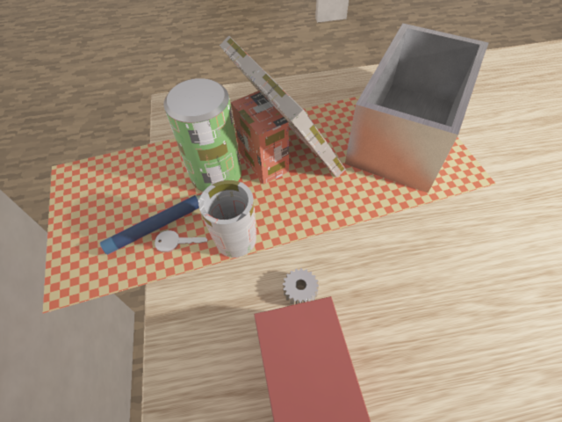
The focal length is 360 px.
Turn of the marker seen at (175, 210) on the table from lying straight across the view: 33 degrees
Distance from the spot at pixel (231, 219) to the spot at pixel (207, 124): 0.098 m
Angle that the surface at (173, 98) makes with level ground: 0 degrees
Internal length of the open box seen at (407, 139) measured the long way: 0.160 m
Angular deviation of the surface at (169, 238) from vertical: 90 degrees
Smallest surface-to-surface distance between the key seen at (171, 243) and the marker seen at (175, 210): 0.005 m
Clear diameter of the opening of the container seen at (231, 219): 0.043 m
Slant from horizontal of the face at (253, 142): 90 degrees
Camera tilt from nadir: 34 degrees
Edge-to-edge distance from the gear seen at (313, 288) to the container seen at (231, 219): 0.052 m
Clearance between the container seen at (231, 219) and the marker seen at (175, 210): 0.037 m
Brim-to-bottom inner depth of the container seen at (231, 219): 0.073 m
